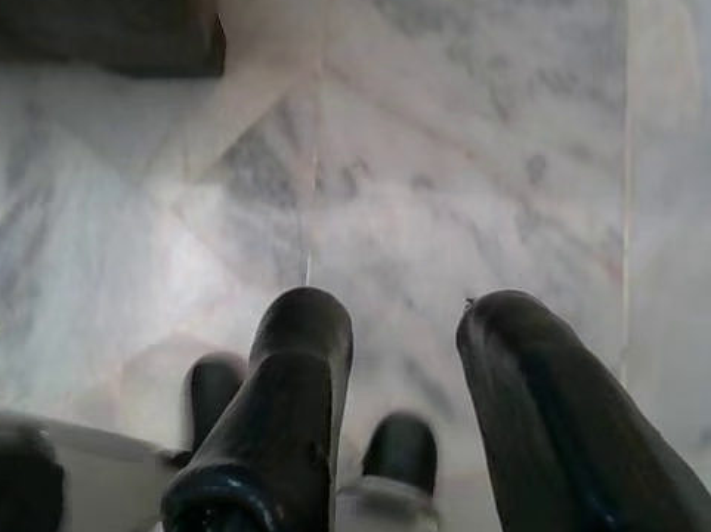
Depth estimate for the spot at pixel (95, 322), please. No need to be exact.
about 67 centimeters
How far does the spot at pixel (95, 359) sit from the spot at pixel (95, 322)? No need to be exact.
about 4 centimeters
Okay, the spot at pixel (127, 249) versus the spot at pixel (186, 492): which one's closer to the camera?
the spot at pixel (186, 492)
Which is farther from the spot the photo was taken from, the spot at pixel (460, 251) or the spot at pixel (325, 488)?
the spot at pixel (460, 251)
What's the distance to the spot at pixel (95, 359) from the camera position? No need to be exact.
about 67 centimeters
Can you tell how far the spot at pixel (655, 6) is from the camera? No need to be exact.
about 62 centimeters
